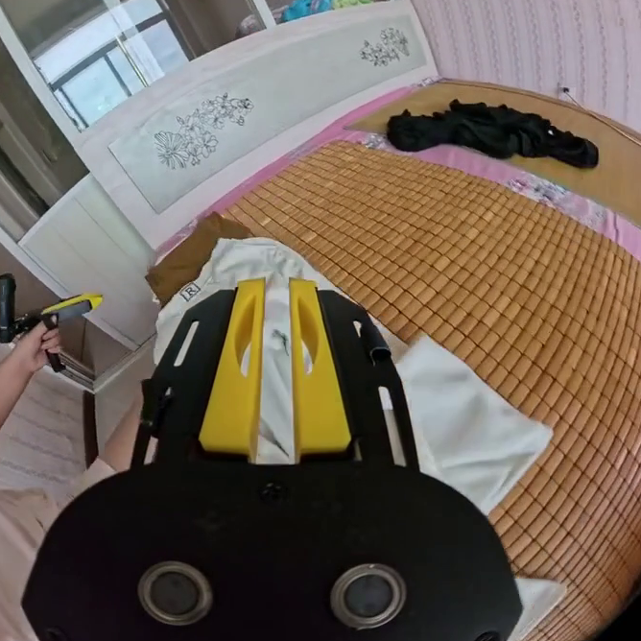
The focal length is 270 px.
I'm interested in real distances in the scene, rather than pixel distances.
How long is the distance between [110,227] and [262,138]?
69.2 cm

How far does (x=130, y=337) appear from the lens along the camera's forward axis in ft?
3.877

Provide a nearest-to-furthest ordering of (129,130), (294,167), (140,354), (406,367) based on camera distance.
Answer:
(406,367), (129,130), (294,167), (140,354)

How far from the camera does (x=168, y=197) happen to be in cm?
75.2

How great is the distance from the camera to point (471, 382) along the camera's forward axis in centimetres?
34.9

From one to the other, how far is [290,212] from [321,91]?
61.1 centimetres

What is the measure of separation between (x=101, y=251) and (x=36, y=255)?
0.294m

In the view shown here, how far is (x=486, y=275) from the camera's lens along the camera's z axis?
44.6cm

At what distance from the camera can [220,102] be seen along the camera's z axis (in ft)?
2.141

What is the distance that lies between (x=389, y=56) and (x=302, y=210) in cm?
99.0

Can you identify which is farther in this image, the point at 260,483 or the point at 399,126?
the point at 399,126

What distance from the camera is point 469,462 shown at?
303 mm

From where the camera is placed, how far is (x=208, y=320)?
90 mm

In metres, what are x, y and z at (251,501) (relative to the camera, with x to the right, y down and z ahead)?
(-0.012, 0.036, 0.046)

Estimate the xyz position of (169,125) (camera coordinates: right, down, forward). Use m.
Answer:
(-0.464, -0.612, 0.610)

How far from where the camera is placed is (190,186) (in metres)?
0.776

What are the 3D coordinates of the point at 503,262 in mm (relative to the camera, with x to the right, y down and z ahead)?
(351, -96, 446)

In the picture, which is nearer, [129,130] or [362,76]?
[129,130]

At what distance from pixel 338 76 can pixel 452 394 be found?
1.171m

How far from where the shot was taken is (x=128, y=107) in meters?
0.505

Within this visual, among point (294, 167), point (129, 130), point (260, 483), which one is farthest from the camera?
point (294, 167)

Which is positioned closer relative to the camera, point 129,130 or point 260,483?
point 260,483

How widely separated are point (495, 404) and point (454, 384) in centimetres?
6.8
